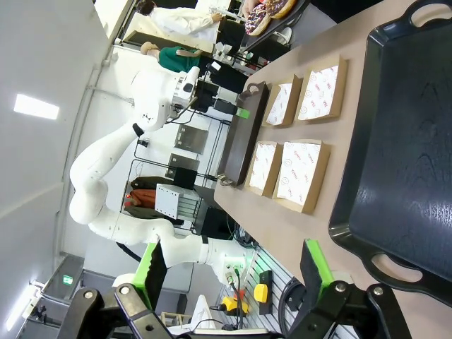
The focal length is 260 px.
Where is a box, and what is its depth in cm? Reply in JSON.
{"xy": [311, 190], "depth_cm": 47.5}
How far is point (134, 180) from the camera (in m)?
3.683
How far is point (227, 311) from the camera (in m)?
0.862
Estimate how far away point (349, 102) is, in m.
0.445
